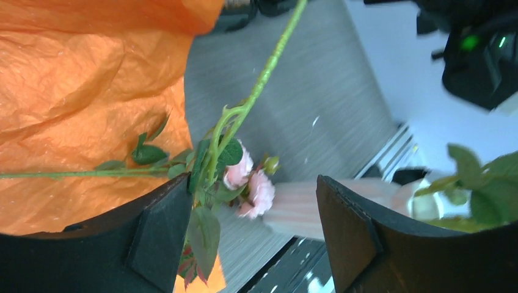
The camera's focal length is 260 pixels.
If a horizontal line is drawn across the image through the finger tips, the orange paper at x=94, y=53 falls above it.
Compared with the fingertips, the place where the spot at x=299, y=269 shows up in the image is lower.
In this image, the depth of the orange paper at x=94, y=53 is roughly 29.0 centimeters.
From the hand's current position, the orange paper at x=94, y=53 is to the left.
